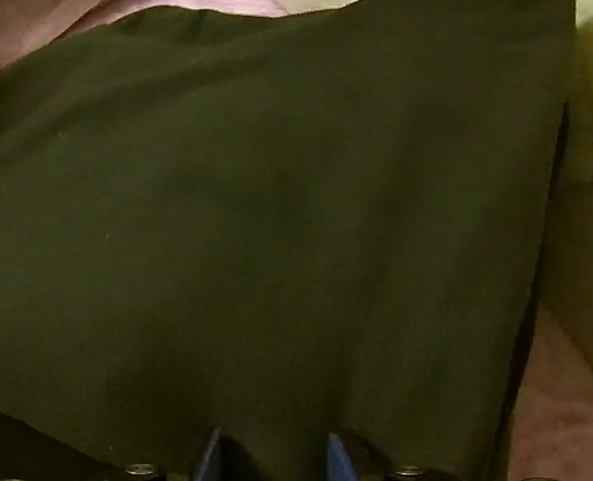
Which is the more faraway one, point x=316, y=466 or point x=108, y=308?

Point x=108, y=308

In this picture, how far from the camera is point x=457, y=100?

About 20.4 cm

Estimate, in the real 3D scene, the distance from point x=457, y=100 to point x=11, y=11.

About 63.8 cm

